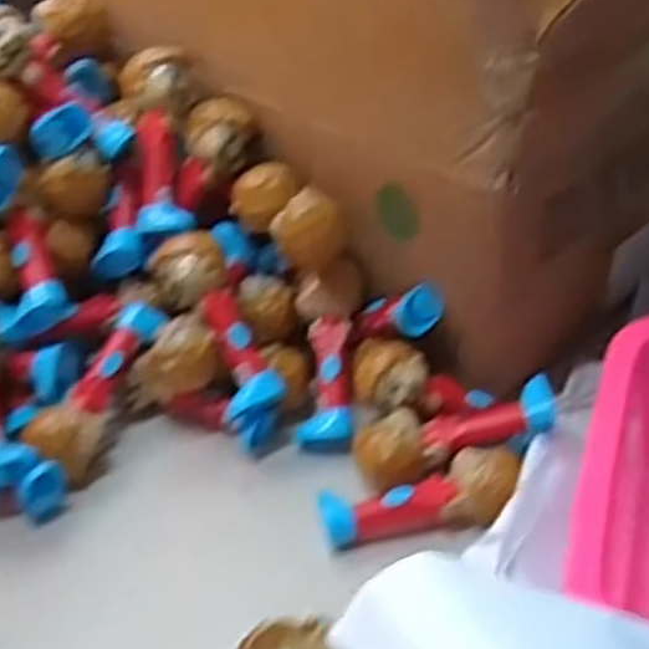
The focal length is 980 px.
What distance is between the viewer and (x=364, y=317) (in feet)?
2.145

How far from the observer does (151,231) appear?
2.160ft

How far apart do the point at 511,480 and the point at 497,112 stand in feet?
0.680

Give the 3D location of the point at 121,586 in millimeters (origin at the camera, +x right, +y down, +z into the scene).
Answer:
(-116, 150, 562)

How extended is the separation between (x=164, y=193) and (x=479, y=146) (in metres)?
0.217

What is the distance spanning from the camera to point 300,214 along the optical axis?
61.2cm

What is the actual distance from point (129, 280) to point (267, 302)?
9.7 centimetres

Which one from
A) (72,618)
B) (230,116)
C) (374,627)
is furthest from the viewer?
(230,116)

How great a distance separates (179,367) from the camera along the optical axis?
621 mm

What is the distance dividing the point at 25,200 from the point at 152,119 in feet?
0.338

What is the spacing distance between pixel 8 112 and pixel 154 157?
3.76 inches

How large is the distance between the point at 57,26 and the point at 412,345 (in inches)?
12.54

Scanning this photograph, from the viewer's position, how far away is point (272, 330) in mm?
660

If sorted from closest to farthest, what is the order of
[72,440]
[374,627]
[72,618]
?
1. [374,627]
2. [72,618]
3. [72,440]

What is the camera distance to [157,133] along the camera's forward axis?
0.654 m

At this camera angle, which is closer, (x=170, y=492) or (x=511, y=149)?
(x=511, y=149)

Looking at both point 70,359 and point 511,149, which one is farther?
point 70,359

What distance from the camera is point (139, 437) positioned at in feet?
2.104

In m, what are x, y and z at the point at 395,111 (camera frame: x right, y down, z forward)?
(0.044, -0.130, 0.603)

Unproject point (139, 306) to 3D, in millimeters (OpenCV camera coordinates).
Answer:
(-121, -12, 653)

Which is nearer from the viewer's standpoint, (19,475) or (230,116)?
(19,475)

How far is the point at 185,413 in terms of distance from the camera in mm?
644

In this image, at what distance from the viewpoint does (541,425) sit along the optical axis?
58.7cm
